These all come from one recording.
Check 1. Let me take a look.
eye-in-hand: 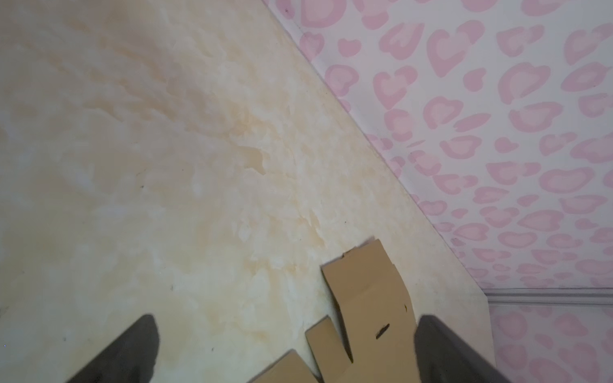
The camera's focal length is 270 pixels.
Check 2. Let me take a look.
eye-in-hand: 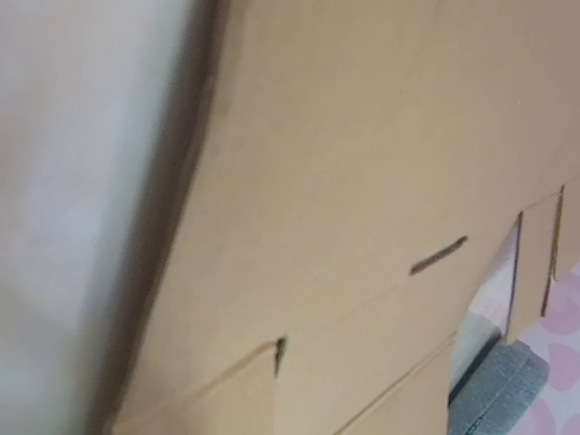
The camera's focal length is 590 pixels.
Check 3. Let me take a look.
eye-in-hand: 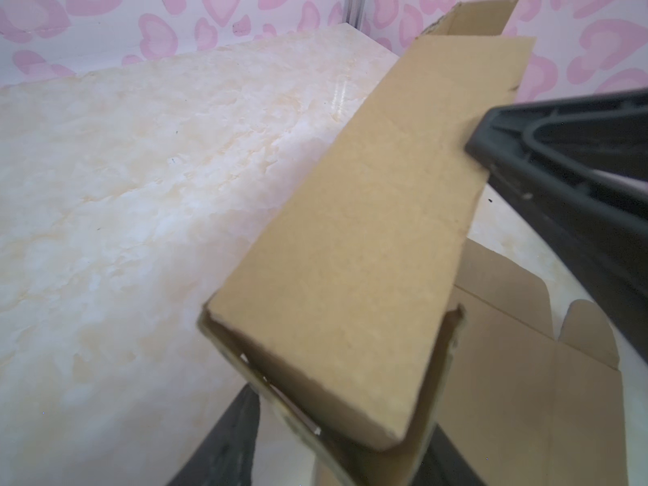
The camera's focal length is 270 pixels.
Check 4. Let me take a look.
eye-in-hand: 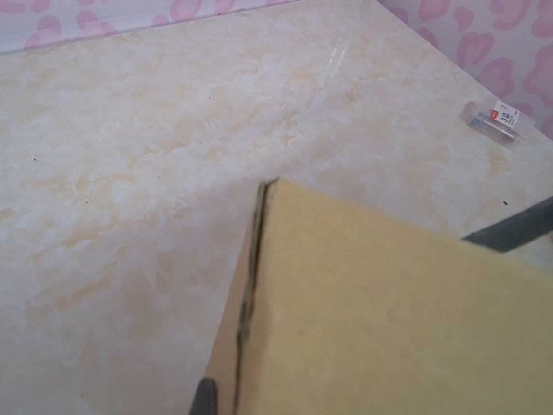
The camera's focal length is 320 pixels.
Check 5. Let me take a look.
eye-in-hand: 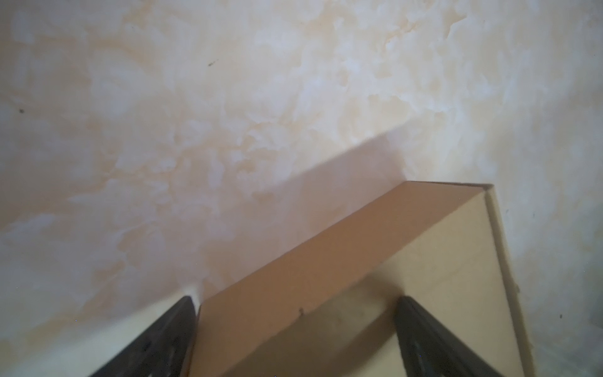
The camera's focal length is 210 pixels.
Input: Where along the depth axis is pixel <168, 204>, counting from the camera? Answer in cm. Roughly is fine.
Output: 11 cm
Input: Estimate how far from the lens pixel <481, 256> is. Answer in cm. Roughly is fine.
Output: 10 cm
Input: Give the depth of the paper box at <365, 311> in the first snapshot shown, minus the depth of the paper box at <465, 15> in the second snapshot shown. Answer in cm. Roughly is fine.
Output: 27 cm
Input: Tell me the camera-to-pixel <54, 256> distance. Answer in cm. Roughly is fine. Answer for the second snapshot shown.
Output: 6 cm
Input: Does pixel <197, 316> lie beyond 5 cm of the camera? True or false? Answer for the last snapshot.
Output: true
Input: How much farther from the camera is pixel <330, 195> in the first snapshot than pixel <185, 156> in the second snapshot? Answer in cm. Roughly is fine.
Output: 34 cm
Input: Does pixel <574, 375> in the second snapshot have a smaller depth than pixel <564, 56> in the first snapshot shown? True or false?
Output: false
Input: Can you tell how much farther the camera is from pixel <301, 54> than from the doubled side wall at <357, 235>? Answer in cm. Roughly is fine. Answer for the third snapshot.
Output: 41 cm
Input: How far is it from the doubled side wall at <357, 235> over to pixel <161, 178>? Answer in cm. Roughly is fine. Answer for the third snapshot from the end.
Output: 29 cm
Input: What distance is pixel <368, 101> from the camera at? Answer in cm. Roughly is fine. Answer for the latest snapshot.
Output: 14 cm
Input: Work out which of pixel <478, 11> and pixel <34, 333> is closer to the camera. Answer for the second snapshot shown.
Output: pixel <34, 333>
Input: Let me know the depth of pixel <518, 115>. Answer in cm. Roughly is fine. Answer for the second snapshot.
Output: 16 cm
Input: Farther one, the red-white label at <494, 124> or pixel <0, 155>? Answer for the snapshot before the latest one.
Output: the red-white label at <494, 124>
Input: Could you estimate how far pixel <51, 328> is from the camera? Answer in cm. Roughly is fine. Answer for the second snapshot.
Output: 6 cm
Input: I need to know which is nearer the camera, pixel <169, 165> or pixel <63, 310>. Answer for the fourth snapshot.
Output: pixel <63, 310>
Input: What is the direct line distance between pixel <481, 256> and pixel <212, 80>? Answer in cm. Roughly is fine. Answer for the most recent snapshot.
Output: 16 cm
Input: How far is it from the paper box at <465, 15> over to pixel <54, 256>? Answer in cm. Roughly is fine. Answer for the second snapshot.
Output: 8 cm
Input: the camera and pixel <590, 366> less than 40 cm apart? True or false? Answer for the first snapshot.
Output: false
